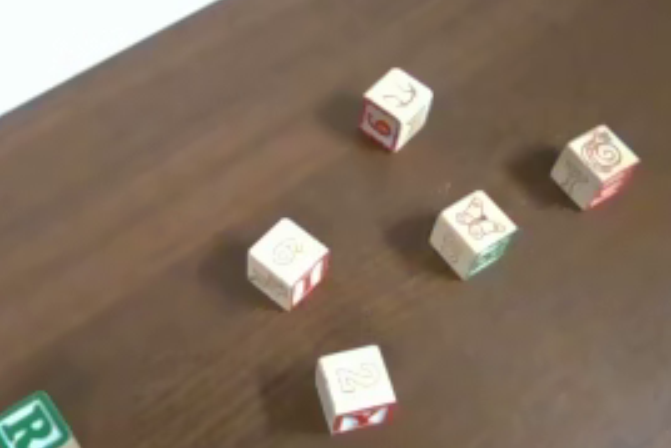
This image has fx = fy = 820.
[INFO] grip width for the plain-looking pale block seen at [289, 256] (millimeters): 38
